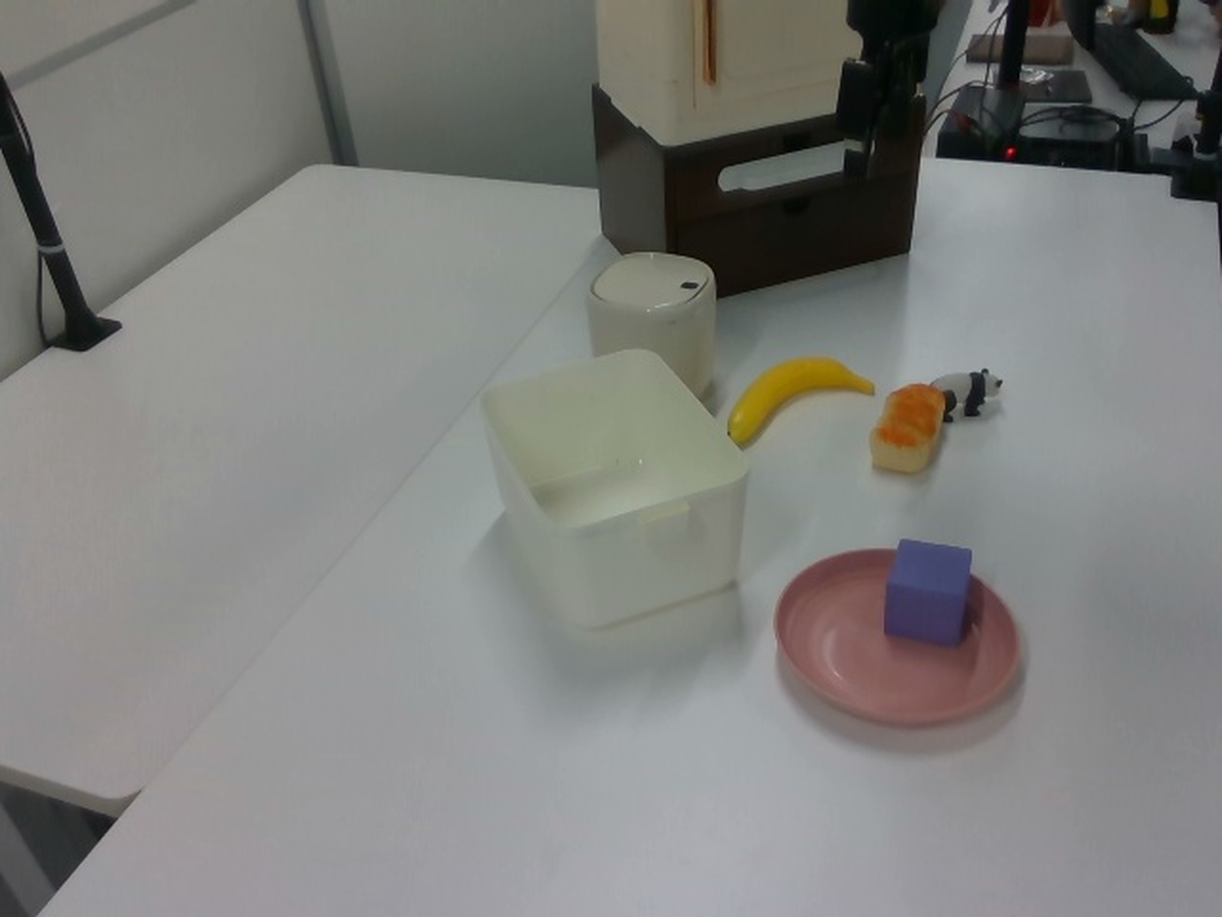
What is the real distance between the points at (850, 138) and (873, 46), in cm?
7.5
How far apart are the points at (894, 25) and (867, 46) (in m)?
0.027
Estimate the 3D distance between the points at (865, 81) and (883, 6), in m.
0.059
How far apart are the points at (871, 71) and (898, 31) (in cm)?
4.2
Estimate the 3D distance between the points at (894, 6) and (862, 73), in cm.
5.6
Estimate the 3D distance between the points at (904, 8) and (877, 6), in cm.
2.1
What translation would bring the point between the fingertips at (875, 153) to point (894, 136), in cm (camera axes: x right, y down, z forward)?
2.4, -2.3, 2.7
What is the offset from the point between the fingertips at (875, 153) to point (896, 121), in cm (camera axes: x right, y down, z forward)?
2.3, -3.4, 1.8
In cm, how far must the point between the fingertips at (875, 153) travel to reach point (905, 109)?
5.1
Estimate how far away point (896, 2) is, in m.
0.924
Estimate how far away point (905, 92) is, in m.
1.042
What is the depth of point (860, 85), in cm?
94.0
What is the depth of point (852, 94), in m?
0.947
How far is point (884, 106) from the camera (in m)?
0.970
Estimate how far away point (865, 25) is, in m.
0.945
